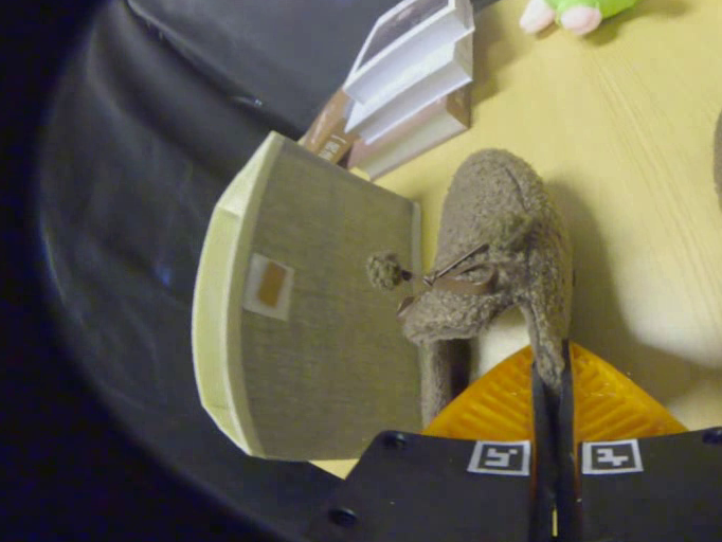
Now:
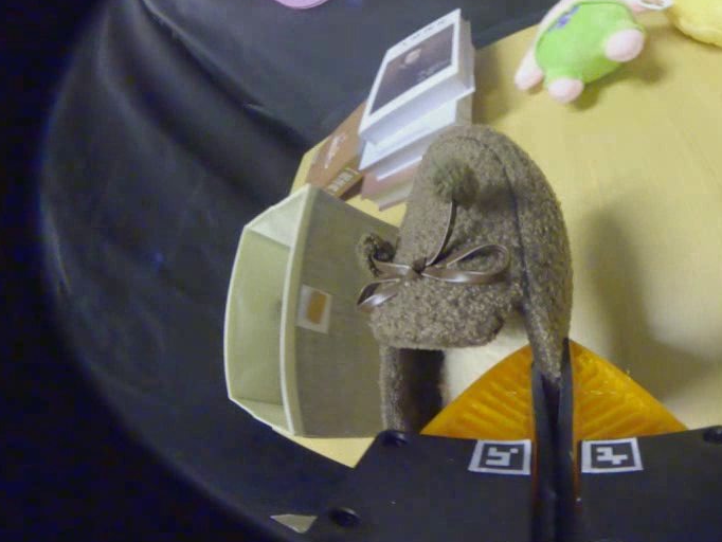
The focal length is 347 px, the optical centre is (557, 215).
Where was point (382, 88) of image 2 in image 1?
[371, 45]
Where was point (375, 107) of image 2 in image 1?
[362, 63]
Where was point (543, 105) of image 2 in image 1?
[555, 47]
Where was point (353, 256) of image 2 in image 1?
[325, 220]
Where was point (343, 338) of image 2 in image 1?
[311, 328]
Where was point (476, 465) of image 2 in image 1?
on the gripper
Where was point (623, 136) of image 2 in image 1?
[653, 66]
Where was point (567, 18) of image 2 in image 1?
out of view
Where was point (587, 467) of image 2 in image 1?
on the gripper
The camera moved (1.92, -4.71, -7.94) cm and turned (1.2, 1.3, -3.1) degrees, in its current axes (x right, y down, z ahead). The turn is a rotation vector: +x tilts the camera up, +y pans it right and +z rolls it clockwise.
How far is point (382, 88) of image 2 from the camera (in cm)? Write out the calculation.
In image 1: (371, 45)
Lens distortion: too large to triangulate
Depth by eye ≈ 45.2 cm
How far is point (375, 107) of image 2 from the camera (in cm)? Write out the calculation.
In image 1: (362, 63)
Lens distortion: too large to triangulate
Depth by eye ≈ 42.7 cm
